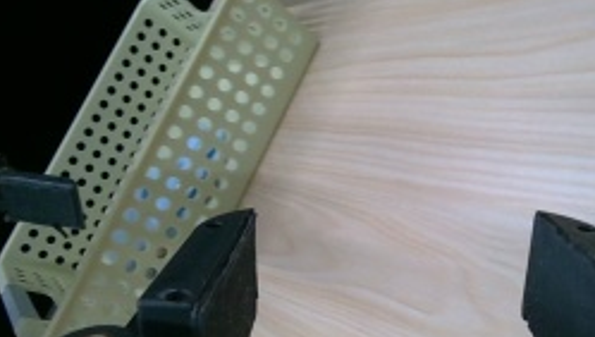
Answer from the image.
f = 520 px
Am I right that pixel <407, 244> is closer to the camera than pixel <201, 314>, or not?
No
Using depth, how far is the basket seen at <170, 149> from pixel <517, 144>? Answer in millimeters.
216 millimetres
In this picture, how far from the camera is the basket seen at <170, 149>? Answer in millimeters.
346 millimetres
